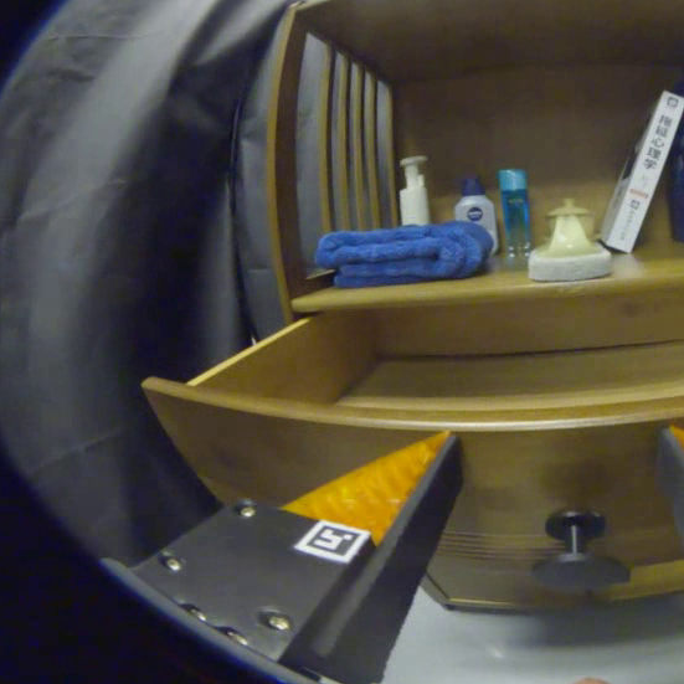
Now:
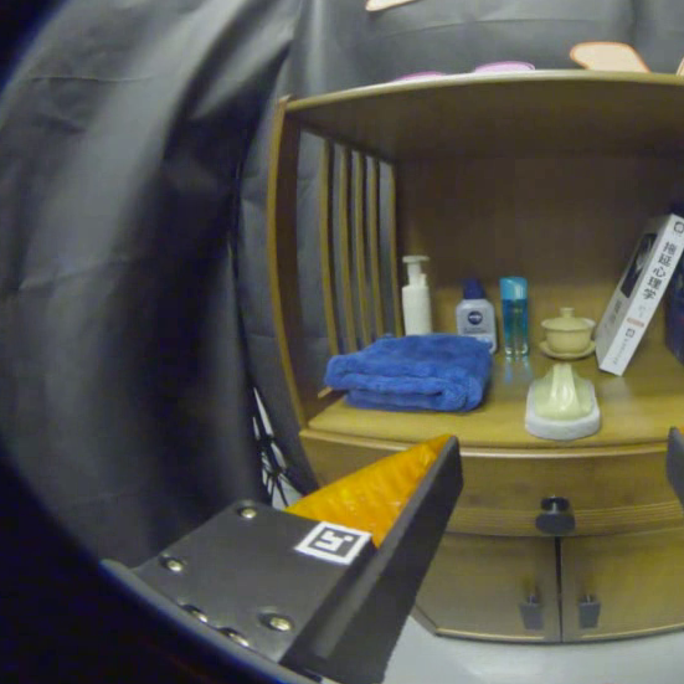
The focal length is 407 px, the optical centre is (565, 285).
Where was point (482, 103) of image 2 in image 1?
out of view
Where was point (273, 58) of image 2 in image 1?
[271, 15]
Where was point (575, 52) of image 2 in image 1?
out of view
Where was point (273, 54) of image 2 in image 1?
[271, 11]
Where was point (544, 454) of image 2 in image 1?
[551, 296]
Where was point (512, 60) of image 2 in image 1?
out of view
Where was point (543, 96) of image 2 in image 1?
out of view
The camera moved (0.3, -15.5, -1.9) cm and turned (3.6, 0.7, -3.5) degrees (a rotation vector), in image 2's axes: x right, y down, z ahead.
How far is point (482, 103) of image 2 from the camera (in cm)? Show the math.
Match in image 1: out of view, so can't triangulate
Depth ≈ 39.8 cm
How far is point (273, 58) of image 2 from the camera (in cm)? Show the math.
Match in image 1: (271, 15)
Lens distortion: too large to triangulate
Depth ≈ 62.1 cm
